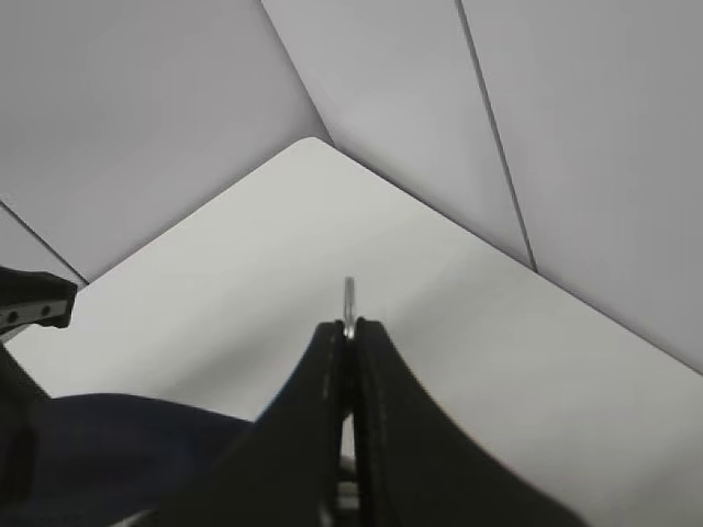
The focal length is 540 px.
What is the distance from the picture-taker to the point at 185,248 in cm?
64.0

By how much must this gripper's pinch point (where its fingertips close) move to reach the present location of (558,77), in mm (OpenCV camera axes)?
(92, -99, 120)

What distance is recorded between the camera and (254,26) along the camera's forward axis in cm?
64.1

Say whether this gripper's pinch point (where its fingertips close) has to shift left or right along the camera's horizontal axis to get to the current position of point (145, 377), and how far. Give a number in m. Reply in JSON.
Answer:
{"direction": "left", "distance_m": 0.188}

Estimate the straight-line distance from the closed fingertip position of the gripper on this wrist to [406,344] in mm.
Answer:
274

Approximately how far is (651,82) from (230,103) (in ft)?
1.798

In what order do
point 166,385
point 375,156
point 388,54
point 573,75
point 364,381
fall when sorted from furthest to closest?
point 375,156
point 166,385
point 388,54
point 573,75
point 364,381

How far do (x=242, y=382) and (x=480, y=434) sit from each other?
0.201 metres

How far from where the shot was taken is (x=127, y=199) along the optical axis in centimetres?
65.5

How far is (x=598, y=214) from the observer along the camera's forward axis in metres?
0.280

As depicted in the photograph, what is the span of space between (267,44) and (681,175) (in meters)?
0.547

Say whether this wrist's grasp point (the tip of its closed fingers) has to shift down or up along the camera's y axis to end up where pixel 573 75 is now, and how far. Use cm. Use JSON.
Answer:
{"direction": "up", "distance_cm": 9.7}

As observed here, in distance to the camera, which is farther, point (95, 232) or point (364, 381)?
point (95, 232)

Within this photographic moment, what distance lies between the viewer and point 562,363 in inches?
12.78

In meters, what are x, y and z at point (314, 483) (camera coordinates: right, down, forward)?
(-0.005, 0.028, 0.063)

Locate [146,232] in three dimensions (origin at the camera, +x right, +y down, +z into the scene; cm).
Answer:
(-26.2, -1.4, 68.3)

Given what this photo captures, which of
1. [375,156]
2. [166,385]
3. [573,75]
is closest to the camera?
[573,75]

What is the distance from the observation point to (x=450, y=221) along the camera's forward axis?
1.529 feet

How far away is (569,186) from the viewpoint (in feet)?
0.938

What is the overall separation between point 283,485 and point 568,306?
324 millimetres

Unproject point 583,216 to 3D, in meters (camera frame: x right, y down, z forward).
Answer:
(0.124, -0.014, 0.292)

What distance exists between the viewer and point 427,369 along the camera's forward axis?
365mm

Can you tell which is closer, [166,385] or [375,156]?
[166,385]

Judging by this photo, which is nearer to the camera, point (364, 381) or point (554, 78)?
point (364, 381)

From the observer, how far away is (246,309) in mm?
502

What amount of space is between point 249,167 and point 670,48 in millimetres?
587

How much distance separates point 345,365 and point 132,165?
24.11 inches
